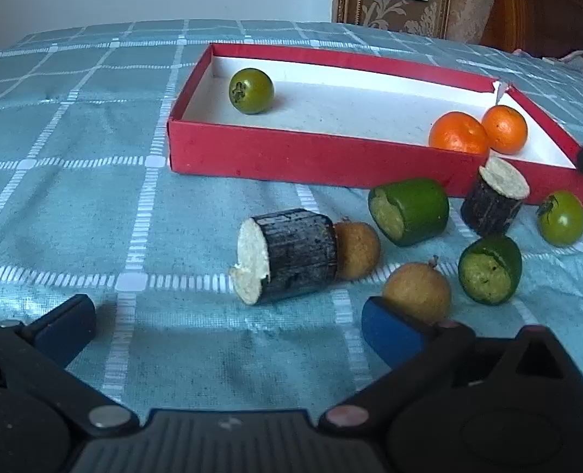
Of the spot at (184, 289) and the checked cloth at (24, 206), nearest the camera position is the spot at (184, 289).
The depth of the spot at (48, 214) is 0.191 m.
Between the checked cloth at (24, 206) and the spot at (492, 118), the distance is 0.347 m.
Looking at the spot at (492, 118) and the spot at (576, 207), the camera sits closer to the spot at (576, 207).
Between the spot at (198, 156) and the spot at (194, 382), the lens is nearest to the spot at (194, 382).
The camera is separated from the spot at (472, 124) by 0.257 m.
